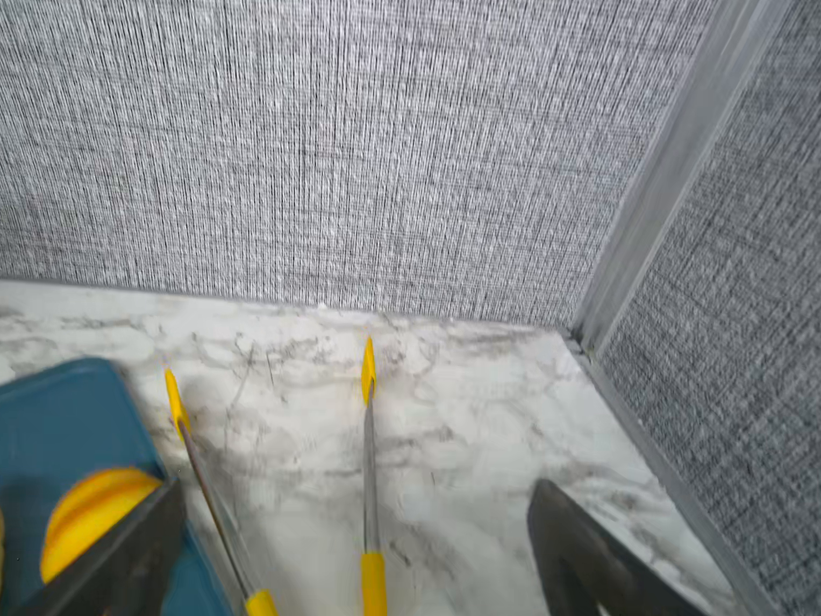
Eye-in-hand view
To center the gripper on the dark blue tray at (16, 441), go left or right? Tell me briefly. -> Going by the photo, left.
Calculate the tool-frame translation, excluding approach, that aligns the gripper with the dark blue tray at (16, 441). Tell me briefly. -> Shift 0.278 m left and 0.139 m down.
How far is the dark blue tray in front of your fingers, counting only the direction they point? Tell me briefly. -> About 0.149 m.
